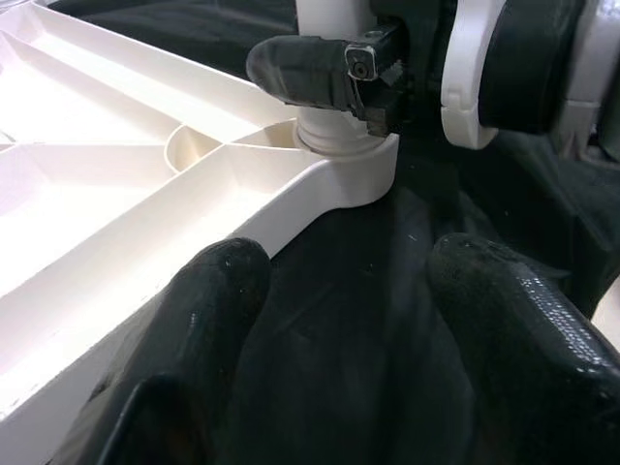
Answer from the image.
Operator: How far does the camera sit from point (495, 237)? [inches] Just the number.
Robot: 7.0
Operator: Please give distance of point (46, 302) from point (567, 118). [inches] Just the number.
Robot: 7.5
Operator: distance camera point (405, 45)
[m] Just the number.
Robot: 0.132
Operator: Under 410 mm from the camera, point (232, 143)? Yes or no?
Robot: yes
